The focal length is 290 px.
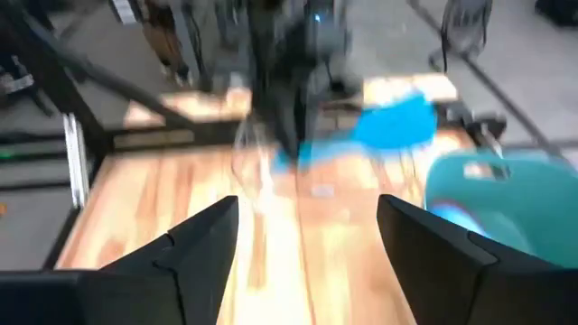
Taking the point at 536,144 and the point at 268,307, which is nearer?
the point at 268,307

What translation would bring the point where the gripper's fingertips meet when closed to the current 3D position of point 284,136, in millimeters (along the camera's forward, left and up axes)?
(174, 14, 40)

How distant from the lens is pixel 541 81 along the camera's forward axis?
2006mm

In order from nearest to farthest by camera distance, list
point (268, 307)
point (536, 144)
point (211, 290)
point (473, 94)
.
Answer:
point (211, 290) < point (268, 307) < point (536, 144) < point (473, 94)

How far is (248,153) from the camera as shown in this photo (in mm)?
570

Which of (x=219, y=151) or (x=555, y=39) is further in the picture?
(x=555, y=39)

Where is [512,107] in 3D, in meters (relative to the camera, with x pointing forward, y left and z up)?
(1.841, -1.427, 0.328)

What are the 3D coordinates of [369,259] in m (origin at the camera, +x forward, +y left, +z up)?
(0.418, -0.118, -0.142)

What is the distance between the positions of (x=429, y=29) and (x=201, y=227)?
3.062m

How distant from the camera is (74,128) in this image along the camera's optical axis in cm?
50.6

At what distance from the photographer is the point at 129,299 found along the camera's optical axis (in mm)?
45

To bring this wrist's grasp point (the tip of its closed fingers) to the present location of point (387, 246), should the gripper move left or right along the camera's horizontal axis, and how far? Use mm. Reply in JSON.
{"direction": "right", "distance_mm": 23}

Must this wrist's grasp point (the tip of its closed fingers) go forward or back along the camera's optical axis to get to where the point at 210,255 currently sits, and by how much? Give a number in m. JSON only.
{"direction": "back", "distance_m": 0.032}

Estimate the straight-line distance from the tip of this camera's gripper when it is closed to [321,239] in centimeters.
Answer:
34.9

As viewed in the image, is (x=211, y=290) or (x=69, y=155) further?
(x=69, y=155)

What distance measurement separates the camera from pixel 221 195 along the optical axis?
0.506 m

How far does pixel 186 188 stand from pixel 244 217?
4.97 inches

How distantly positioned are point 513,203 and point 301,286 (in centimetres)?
32.8

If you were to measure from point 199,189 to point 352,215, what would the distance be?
0.267 metres

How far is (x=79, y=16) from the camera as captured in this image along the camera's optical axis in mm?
3250

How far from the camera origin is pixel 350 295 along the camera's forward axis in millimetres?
386

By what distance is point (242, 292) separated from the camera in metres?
0.394

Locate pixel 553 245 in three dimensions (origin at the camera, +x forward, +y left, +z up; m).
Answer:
(0.383, -0.351, -0.113)

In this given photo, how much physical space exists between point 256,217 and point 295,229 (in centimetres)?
6.8

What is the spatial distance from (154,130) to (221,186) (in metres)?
0.210

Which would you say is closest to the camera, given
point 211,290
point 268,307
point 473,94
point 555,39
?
point 211,290

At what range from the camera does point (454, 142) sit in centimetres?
55.9
